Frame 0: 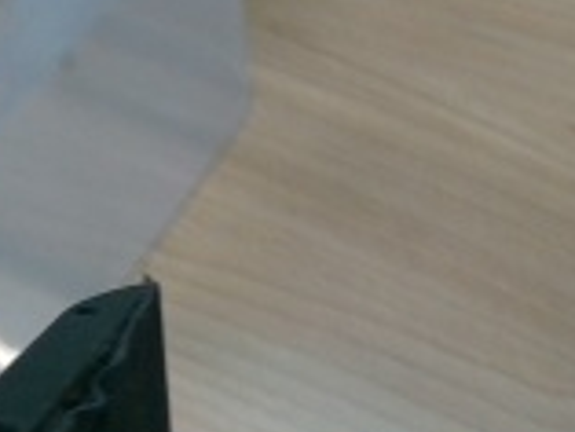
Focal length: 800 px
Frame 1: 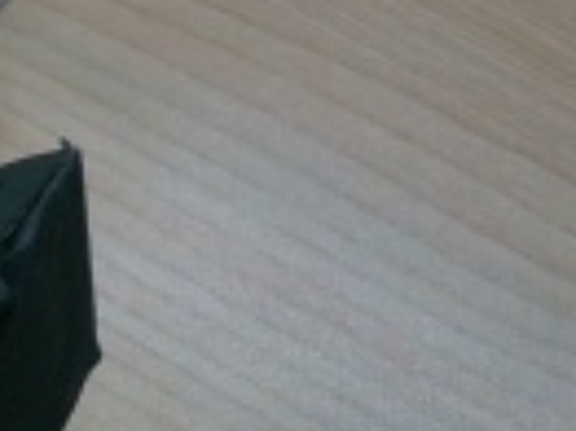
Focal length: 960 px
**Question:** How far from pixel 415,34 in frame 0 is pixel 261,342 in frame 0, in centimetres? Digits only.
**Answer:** 13.7

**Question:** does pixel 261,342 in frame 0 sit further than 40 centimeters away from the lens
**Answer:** No

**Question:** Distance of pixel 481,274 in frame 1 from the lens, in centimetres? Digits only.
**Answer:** 17.7

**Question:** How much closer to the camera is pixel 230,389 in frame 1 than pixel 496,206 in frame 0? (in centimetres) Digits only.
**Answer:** 7.9

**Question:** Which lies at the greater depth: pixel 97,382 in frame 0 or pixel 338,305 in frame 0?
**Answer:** pixel 338,305 in frame 0

